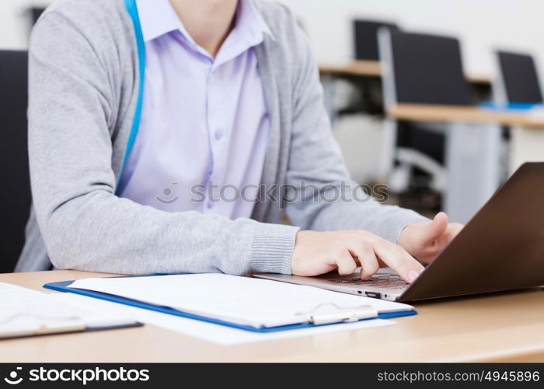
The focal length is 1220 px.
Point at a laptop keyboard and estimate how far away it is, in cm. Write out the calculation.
Position in the image: (376, 282)
Edge pixels: (330, 280), (407, 283)
Apparent span = √((407 - 330)² + (283 - 280)²) = 77 px
Physical span ≈ 9.1 cm
Distance = focal length · physical span / apparent span = 1220 · 9.1 / 77 = 144.2 cm
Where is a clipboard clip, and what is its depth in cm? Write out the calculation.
Position in the image: (338, 313)
Edge pixels: (297, 314), (377, 312)
Apparent span = √((377 - 297)² + (314 - 312)²) = 80 px
Physical span ≈ 8.0 cm
Distance = focal length · physical span / apparent span = 1220 · 8.0 / 80 = 122.0 cm
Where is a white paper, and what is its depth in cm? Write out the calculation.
Position in the image: (209, 328)
Edge pixels: (55, 296), (393, 324)
Apparent span = √((393 - 55)² + (324 - 296)²) = 339 px
Physical span ≈ 32.6 cm
Distance = focal length · physical span / apparent span = 1220 · 32.6 / 339 = 117.3 cm
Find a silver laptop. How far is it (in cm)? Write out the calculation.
Position in the image: (351, 284)
Edge pixels: (255, 276), (406, 287)
Apparent span = √((406 - 255)² + (287 - 276)²) = 151 px
Physical span ≈ 17.5 cm
Distance = focal length · physical span / apparent span = 1220 · 17.5 / 151 = 141.4 cm
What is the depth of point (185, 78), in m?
1.887
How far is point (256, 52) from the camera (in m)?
1.969
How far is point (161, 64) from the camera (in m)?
1.862
